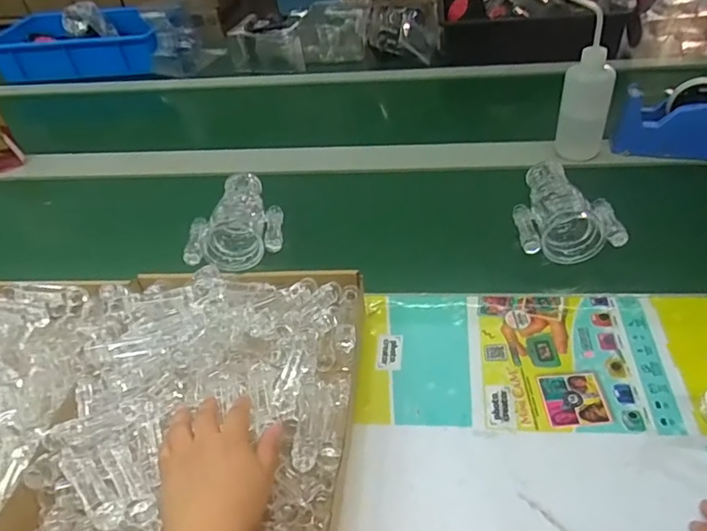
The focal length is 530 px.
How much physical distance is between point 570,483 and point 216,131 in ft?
3.744

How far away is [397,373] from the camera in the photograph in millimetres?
572

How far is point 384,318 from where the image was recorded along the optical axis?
62.8cm

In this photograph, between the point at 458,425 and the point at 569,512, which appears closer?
the point at 569,512

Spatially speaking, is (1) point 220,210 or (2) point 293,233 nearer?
(1) point 220,210

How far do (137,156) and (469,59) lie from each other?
0.724 metres

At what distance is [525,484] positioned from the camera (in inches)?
18.22

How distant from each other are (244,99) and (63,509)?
3.388ft

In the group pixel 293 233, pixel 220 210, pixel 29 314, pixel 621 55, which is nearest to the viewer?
pixel 29 314

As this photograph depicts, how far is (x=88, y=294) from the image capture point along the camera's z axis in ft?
2.120

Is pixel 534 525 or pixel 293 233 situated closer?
pixel 534 525

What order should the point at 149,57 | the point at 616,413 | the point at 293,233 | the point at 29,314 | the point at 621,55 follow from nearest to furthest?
the point at 616,413 < the point at 29,314 < the point at 293,233 < the point at 621,55 < the point at 149,57

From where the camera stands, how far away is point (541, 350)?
568 millimetres

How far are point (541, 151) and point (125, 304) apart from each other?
2.171 ft

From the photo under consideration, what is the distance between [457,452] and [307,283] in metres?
0.245

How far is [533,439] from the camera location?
0.492 meters

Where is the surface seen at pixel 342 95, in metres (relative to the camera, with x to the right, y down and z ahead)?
(-0.023, -0.409, 1.308)

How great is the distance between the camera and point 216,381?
544 millimetres

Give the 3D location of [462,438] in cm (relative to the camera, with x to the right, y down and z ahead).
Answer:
(10.6, 16.8, 50.3)

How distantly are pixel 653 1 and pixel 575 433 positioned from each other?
99.4 centimetres

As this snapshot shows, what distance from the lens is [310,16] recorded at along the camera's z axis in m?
1.282

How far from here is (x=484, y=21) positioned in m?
1.138

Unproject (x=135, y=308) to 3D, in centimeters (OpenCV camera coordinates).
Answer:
(-24.0, 4.8, 60.4)
